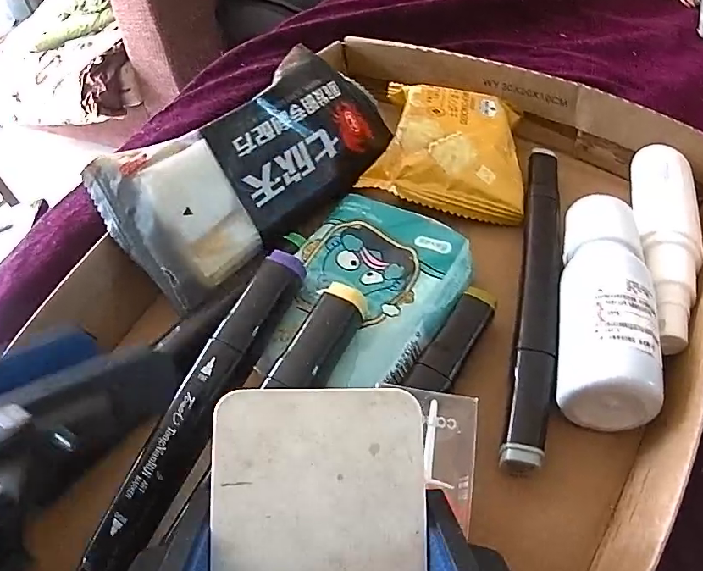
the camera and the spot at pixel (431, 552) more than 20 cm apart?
nope
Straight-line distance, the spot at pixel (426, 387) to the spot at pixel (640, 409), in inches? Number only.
2.6
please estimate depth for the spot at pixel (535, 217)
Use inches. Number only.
7.4
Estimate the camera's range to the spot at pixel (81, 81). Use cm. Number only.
131.3
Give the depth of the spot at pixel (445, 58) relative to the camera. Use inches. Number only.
9.2
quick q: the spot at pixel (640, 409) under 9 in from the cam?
yep
